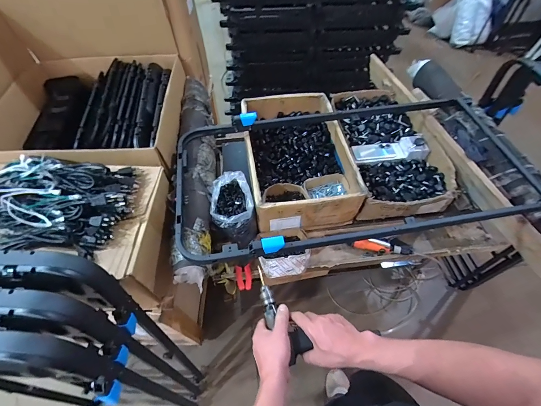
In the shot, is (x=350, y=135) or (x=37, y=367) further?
(x=350, y=135)

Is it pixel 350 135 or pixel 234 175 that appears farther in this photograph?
pixel 350 135

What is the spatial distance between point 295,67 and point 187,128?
1.143m

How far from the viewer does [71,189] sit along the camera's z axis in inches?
27.92

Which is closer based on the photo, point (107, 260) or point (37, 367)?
point (37, 367)

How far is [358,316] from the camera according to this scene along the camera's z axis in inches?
59.81

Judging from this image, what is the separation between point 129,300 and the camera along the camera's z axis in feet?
2.136

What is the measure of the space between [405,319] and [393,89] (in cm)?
116.4

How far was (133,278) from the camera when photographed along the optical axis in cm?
64.9

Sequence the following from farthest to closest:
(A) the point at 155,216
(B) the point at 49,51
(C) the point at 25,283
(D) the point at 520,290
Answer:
(D) the point at 520,290, (B) the point at 49,51, (A) the point at 155,216, (C) the point at 25,283

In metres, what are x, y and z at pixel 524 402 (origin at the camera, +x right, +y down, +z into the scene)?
(0.313, 0.246, 0.337)

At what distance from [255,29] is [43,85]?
1143mm

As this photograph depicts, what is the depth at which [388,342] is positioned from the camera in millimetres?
490

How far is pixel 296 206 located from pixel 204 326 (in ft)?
2.959

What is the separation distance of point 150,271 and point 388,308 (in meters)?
1.281

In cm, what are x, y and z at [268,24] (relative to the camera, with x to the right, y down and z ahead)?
(-1.4, -105.1, 161.1)

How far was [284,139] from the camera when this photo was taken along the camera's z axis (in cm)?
114.3

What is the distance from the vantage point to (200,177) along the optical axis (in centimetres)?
85.8

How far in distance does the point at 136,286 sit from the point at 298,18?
1.607 meters

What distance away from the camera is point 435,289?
5.120ft

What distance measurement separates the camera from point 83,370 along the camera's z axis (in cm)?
51.3

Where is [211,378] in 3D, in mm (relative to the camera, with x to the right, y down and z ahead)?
(-280, 829, 1290)

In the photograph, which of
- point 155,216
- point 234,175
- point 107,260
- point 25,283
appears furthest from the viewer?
point 234,175
